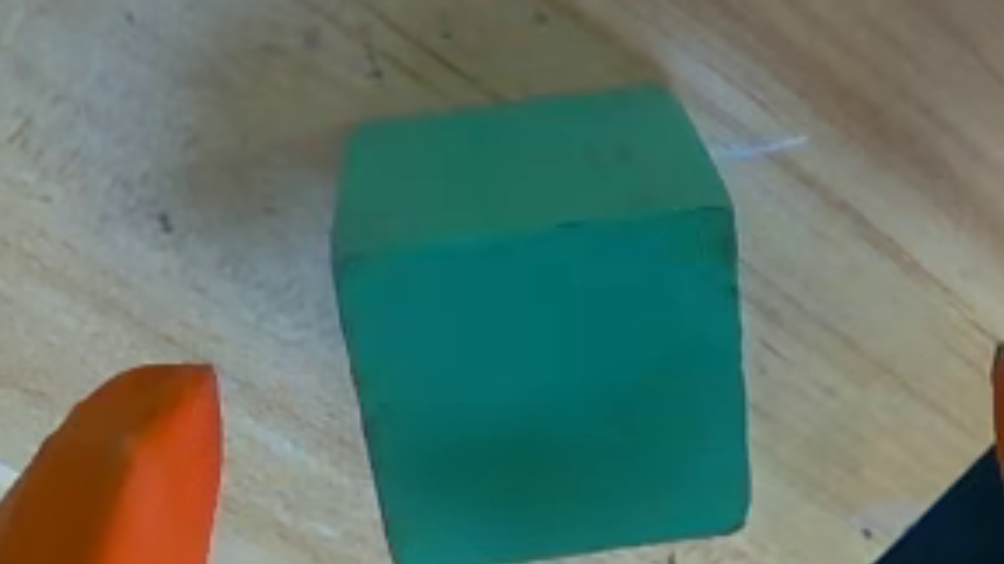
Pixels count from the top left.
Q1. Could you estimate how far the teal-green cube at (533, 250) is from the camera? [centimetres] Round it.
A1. 14 centimetres.

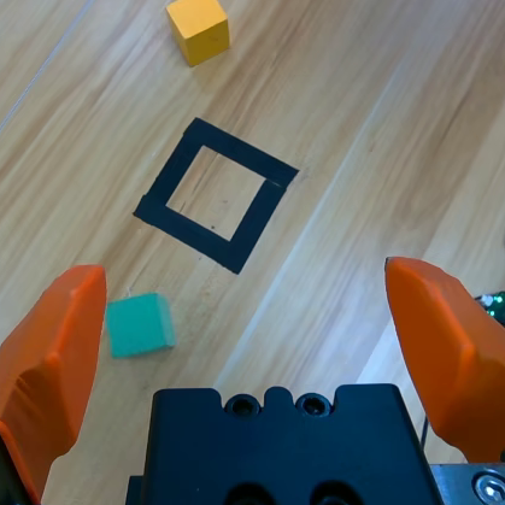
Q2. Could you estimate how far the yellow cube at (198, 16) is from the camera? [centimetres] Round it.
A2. 39 centimetres.

